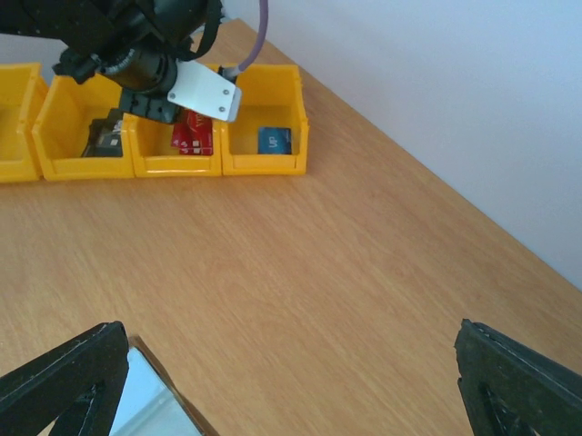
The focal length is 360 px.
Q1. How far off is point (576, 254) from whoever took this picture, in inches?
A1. 18.2 inches

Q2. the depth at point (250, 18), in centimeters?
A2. 72.9 centimeters

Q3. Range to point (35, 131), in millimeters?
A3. 458 millimeters

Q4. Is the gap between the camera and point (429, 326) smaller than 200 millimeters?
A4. nope

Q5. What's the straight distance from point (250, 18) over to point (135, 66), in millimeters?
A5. 501 millimeters

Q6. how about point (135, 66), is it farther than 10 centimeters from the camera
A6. yep

